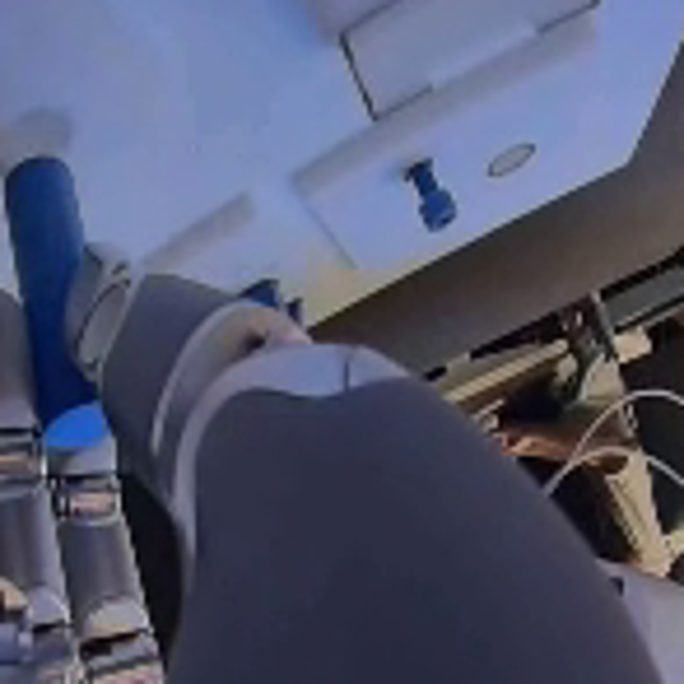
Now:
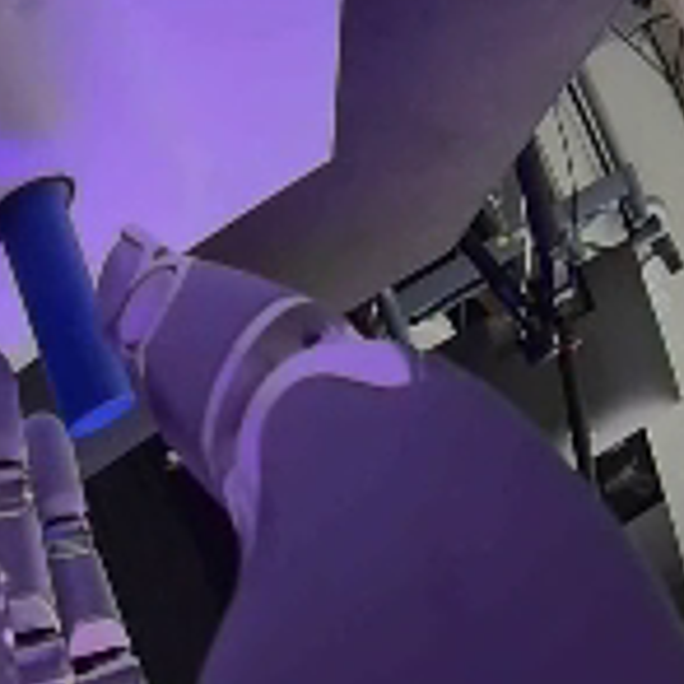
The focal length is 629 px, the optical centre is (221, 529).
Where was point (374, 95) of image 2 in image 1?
[658, 126]
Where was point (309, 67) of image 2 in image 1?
[638, 109]
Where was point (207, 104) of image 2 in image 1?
[589, 123]
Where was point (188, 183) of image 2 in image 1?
[559, 166]
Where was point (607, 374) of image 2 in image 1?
out of view
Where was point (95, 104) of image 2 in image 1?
[554, 115]
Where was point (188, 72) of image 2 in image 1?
[591, 105]
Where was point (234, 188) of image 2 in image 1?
[576, 174]
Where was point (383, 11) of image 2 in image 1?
[676, 80]
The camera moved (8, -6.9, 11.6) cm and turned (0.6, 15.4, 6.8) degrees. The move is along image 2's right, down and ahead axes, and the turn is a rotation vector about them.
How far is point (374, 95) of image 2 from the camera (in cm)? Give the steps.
In image 1: (658, 126)
Lens distortion: too large to triangulate
Depth ≈ 19.4 cm
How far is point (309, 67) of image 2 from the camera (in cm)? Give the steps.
In image 1: (638, 109)
Lens distortion: too large to triangulate
Depth ≈ 14.5 cm
